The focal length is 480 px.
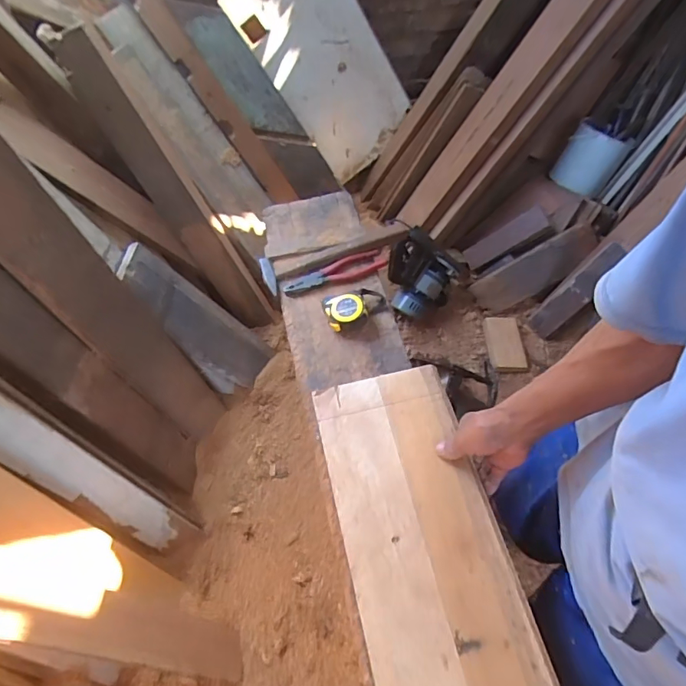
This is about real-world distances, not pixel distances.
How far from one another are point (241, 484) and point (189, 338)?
364mm

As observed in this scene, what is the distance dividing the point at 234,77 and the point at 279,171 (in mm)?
263

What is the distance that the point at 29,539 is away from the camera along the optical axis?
0.681 meters

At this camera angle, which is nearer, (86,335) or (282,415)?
(86,335)

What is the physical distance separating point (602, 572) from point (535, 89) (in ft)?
4.082

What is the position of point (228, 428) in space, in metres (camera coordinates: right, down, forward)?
(-0.282, 0.210, 1.205)

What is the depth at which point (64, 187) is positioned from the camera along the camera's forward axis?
93.0 centimetres

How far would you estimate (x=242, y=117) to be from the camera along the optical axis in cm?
120.0

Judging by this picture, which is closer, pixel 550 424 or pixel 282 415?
pixel 550 424

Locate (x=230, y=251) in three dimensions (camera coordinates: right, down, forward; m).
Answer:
(-0.283, -0.233, 1.202)

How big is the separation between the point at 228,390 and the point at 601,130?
1354 millimetres

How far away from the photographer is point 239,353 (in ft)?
3.943

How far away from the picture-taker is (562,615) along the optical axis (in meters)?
0.635

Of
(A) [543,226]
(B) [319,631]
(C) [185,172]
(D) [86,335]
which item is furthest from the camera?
(A) [543,226]

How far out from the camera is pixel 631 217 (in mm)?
1206

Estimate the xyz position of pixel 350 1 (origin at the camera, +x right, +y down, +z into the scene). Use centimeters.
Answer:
(1.9, -86.6, 118.1)

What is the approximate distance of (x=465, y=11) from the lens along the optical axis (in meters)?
1.495

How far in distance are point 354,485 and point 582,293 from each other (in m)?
1.006

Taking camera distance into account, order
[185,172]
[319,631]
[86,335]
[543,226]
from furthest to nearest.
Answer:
[543,226], [185,172], [319,631], [86,335]

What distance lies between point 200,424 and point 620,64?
1619 millimetres

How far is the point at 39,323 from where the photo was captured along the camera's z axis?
0.759 m

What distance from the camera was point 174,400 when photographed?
1.068 meters

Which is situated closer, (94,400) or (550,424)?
(550,424)
